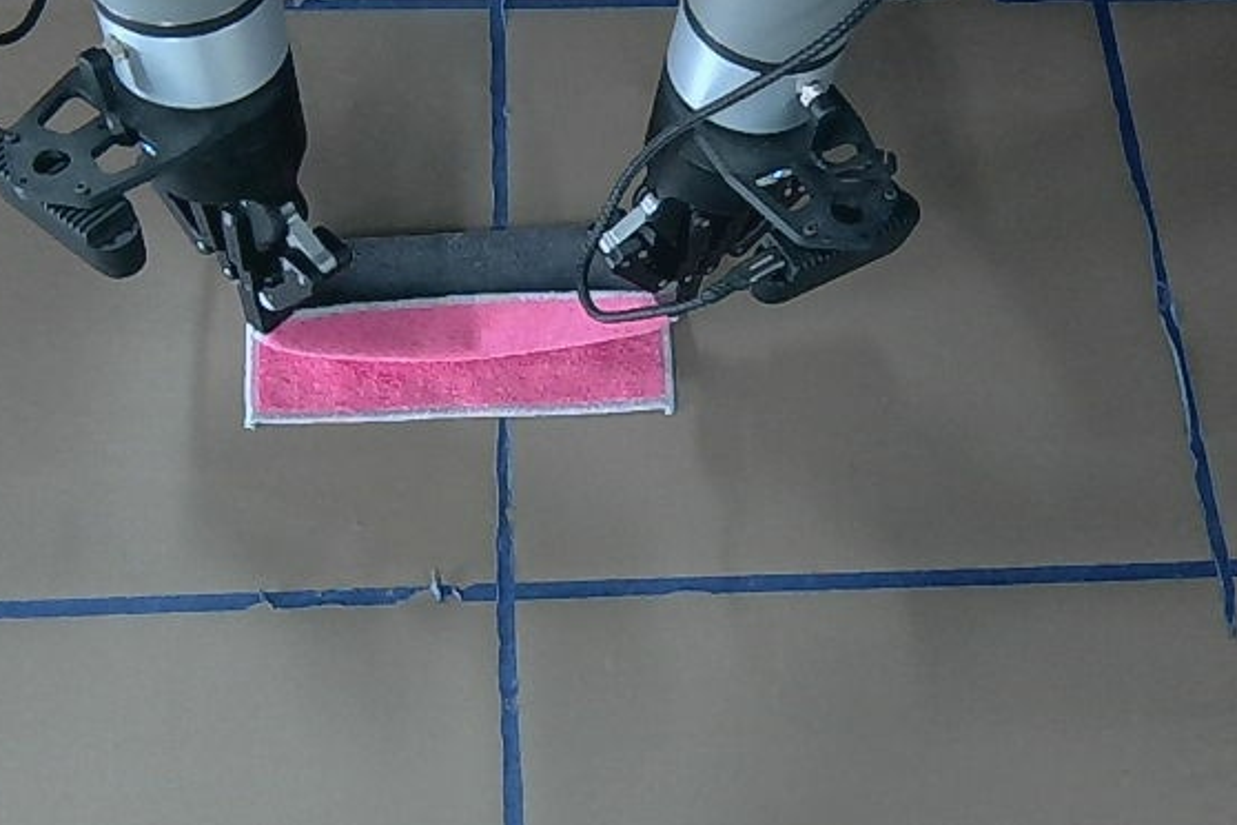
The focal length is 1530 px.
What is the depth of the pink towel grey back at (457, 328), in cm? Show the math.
Edges: (455, 230), (459, 425)
True size ≈ 11.8 cm
Apparent size = √((459 - 455)² + (425 - 230)²) = 195 px
Depth = focal length × true size / apparent size = 1530 × 11.8 / 195 = 92.6 cm
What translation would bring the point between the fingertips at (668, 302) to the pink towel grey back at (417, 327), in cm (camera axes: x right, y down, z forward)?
-14.2, 1.3, 1.2
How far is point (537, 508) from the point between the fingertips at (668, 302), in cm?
13.7
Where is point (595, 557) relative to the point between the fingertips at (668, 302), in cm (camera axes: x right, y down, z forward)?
-4.1, 14.1, -1.8
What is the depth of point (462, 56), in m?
0.974
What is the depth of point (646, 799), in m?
0.789
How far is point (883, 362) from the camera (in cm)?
90.0
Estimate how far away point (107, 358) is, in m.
0.881
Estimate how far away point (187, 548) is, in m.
0.837
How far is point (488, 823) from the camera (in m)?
0.782
